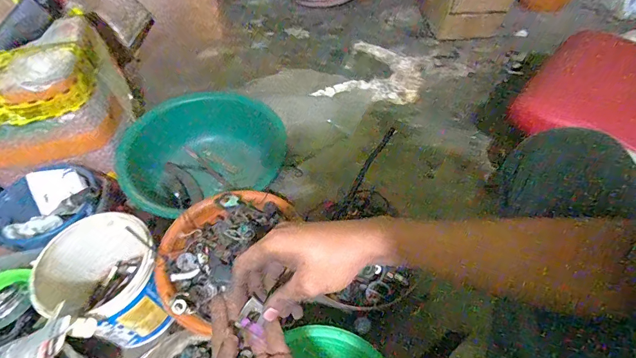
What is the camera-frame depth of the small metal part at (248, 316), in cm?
35.4
